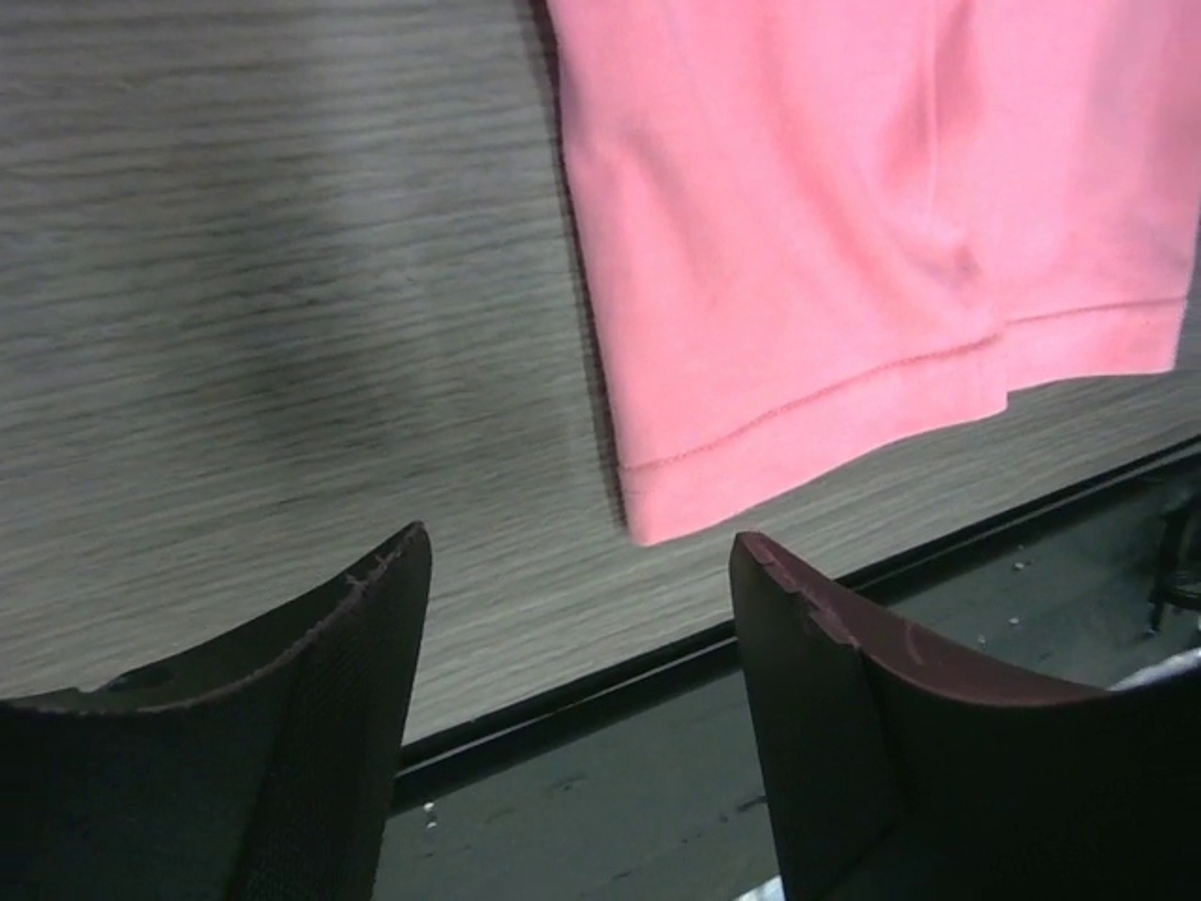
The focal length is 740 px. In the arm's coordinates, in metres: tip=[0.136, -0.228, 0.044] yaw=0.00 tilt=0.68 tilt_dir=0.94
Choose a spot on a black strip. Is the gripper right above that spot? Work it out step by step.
Black strip: at (485, 746)
Where the gripper would land: (526, 487)
Gap right in the image ≈ -0.014 m
Gap up in the image ≈ -0.076 m
Image right, in the arm's axes = (cos(yaw), sin(yaw)) = (cos(0.00), sin(0.00)) = (1.000, 0.000)
Image up, in the arm's axes = (-sin(yaw), cos(yaw)) = (0.000, 1.000)
Move = gap right * image right + gap up * image up = -0.014 * (1.000, 0.000) + (-0.076) * (0.000, 1.000) = (-0.014, -0.076) m
Target = tip + move = (0.136, -0.228) + (-0.014, -0.076) = (0.122, -0.304) m
Length of the move = sqrt((-0.014)^2 + (-0.076)^2) = 0.077 m
Lined up (within 0.02 m)? 0.077 >= 0.02, so no
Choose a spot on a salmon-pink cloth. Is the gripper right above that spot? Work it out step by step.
Salmon-pink cloth: at (869, 216)
Where the gripper would land: (526, 487)
Gap right in the image ≈ 0.091 m
Gap up in the image ≈ 0.061 m
Image right, in the arm's axes = (cos(yaw), sin(yaw)) = (cos(0.00), sin(0.00)) = (1.000, 0.000)
Image up, in the arm's axes = (-sin(yaw), cos(yaw)) = (0.000, 1.000)
Move = gap right * image right + gap up * image up = 0.091 * (1.000, 0.000) + 0.061 * (0.000, 1.000) = (0.091, 0.061) m
Target = tip + move = (0.136, -0.228) + (0.091, 0.061) = (0.227, -0.167) m
Length of the move = sqrt(0.091^2 + 0.061^2) = 0.110 m
Lined up (within 0.02 m)? 0.110 >= 0.02, so no
